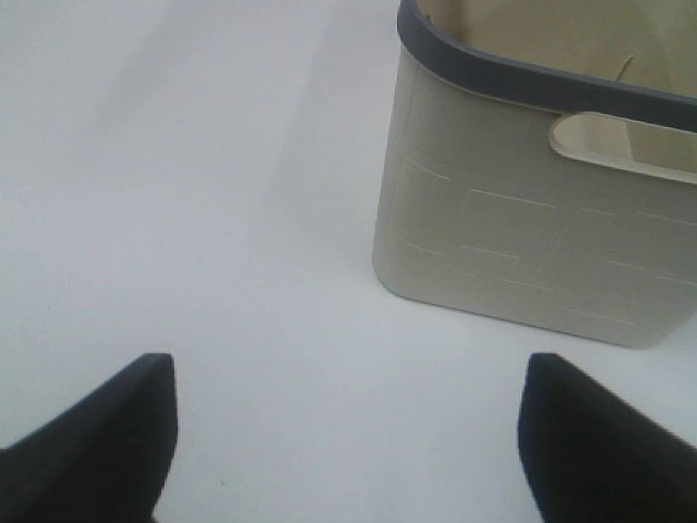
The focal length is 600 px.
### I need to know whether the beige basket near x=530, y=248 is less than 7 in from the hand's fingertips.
no

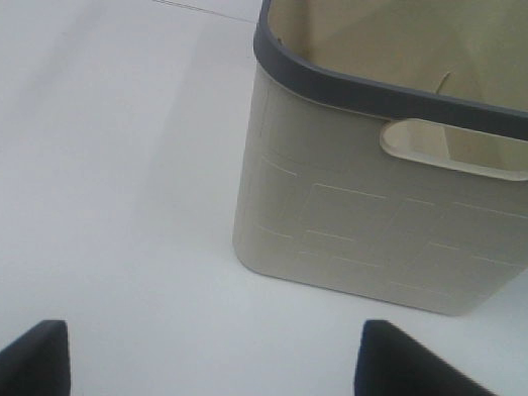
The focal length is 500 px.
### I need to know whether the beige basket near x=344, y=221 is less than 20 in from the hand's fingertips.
yes

